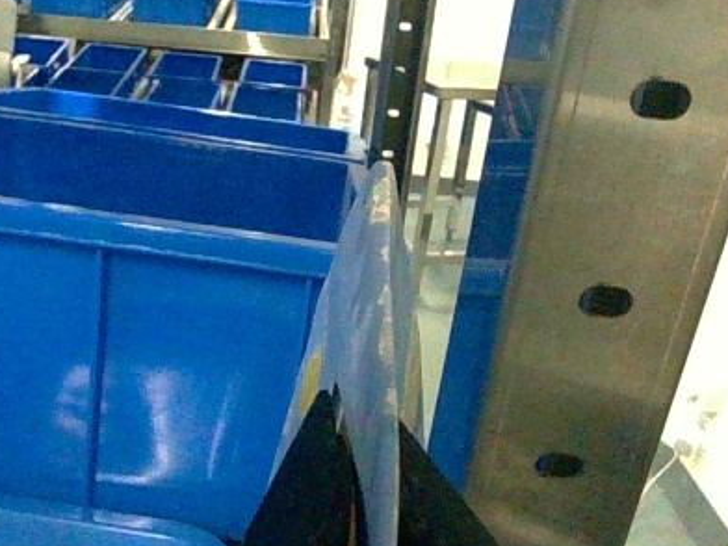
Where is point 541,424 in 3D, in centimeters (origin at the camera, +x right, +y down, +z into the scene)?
(4.6, 3.9, 20.1)

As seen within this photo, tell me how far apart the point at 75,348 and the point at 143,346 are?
3.4cm

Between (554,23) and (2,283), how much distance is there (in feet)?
0.932

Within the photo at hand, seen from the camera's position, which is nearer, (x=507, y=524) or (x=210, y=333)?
(x=507, y=524)

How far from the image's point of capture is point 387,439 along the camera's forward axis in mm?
84

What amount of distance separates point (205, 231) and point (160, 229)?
0.80 inches

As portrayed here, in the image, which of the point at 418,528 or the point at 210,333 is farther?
the point at 210,333

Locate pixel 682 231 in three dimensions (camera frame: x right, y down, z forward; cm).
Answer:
(7.4, -1.0, 18.1)

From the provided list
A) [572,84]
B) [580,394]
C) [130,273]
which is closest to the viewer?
[572,84]

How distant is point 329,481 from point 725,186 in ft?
0.468

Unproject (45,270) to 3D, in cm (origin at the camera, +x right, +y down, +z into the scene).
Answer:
(-15.1, -0.1, 34.1)

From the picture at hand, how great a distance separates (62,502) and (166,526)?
0.190ft

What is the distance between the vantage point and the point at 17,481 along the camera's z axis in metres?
0.376

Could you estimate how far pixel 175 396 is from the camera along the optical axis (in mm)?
366

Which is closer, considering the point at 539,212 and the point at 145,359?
the point at 539,212

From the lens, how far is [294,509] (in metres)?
0.075

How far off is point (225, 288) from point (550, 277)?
7.84 inches

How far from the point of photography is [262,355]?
14.27 inches

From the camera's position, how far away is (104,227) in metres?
0.329

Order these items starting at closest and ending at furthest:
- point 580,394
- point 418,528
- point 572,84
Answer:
point 418,528 < point 572,84 < point 580,394

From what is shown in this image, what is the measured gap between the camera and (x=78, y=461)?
1.229 ft

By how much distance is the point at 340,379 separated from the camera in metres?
0.097

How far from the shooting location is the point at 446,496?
0.079 metres
